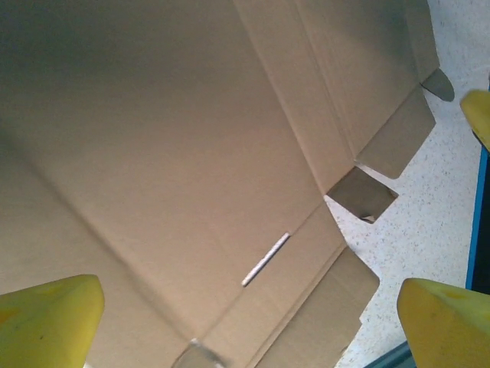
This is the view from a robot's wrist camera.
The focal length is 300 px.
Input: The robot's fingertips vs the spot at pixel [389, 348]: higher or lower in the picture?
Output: The robot's fingertips are higher in the picture.
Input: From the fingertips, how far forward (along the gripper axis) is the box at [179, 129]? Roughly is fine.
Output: Approx. 0.11 metres.
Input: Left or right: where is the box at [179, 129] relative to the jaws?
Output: I'm going with left.
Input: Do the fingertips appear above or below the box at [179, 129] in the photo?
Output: In the photo, the fingertips are below the box at [179, 129].
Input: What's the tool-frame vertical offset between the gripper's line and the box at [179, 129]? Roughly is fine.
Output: You need 0.02 metres up.
